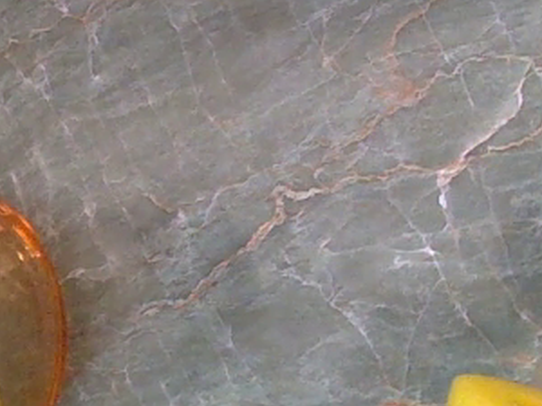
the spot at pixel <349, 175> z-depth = 209mm
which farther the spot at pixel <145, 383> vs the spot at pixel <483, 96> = the spot at pixel <145, 383>
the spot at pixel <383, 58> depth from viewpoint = 207mm
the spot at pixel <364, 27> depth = 210mm
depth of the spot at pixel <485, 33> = 198mm
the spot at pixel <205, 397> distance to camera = 220mm
